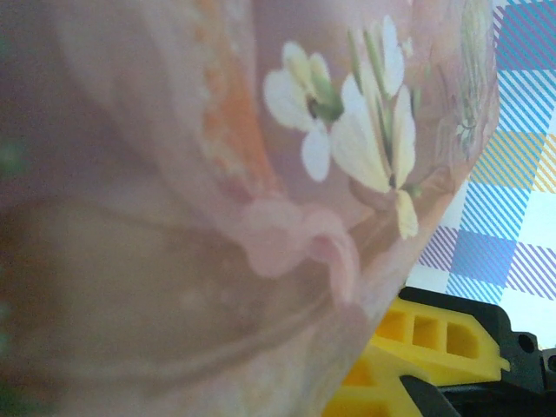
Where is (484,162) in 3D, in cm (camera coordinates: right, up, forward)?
(34.8, 7.7, 55.7)

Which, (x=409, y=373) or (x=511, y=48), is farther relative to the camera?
(x=511, y=48)

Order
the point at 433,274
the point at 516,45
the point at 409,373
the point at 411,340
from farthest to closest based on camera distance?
the point at 433,274 > the point at 516,45 > the point at 411,340 > the point at 409,373

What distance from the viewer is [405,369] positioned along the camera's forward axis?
0.208ft

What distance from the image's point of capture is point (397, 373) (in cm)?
6.2

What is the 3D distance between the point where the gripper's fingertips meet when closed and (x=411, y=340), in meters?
0.05

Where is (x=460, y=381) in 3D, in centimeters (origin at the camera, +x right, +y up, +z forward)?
(6.1, -5.6, 11.0)

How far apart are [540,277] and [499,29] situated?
396 millimetres

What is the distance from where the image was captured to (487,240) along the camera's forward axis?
58.4 centimetres

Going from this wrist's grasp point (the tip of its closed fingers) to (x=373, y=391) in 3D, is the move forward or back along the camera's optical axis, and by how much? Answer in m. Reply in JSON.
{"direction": "back", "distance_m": 0.035}

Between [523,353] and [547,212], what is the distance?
1.762ft

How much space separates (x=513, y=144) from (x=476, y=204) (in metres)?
0.11

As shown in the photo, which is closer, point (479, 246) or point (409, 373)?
point (409, 373)

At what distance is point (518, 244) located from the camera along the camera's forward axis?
22.06 inches

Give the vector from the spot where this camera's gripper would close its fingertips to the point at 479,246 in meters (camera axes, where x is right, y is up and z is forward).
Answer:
(0.362, -0.029, 0.502)

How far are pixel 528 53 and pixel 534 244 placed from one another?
294 millimetres

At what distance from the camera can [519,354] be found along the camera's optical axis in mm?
114

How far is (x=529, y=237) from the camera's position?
1.798ft

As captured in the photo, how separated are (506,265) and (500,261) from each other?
1.1 centimetres

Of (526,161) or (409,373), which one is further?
(526,161)

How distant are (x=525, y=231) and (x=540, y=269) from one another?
6.8cm

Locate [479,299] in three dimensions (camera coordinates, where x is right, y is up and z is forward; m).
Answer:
(0.378, -0.164, 0.617)

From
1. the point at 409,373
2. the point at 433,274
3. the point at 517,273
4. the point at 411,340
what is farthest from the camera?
the point at 433,274

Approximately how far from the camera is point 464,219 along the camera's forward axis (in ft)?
1.96

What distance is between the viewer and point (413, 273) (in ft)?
2.22

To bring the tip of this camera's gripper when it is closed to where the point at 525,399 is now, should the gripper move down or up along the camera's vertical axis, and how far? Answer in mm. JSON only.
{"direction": "down", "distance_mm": 28}

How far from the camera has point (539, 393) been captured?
0.11m
